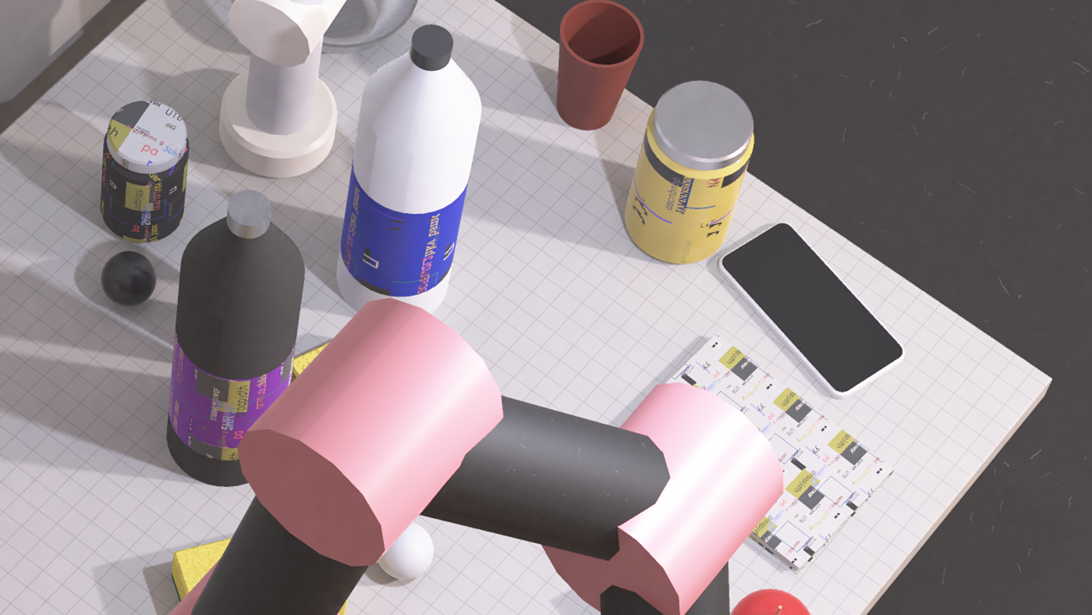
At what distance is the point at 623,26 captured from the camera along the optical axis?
3.013m

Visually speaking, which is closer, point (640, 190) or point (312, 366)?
point (312, 366)

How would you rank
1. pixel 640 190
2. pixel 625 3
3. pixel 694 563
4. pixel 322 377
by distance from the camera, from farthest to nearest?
1. pixel 625 3
2. pixel 640 190
3. pixel 694 563
4. pixel 322 377

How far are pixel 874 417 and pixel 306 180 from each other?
1.599ft

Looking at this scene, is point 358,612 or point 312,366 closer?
point 312,366

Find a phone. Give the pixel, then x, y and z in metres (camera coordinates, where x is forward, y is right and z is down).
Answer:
[811,310], at (2.981, 0.210, 0.002)

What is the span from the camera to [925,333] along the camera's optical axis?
2993 mm

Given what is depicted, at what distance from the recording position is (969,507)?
375.9 centimetres

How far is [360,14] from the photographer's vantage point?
3.087 m

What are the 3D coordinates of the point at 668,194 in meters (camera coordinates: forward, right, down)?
(2.920, 0.095, -0.087)

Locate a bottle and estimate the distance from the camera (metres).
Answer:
[409,176], 2.765 metres

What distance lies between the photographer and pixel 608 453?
2.324 meters

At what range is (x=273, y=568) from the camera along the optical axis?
235.3cm

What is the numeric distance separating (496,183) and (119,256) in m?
0.320

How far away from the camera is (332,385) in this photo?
220.4 cm

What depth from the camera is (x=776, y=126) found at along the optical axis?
3.983m

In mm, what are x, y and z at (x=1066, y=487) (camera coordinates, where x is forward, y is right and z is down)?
(3787, 523, 180)

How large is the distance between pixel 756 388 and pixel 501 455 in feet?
2.295

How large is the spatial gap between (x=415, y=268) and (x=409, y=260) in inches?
0.52
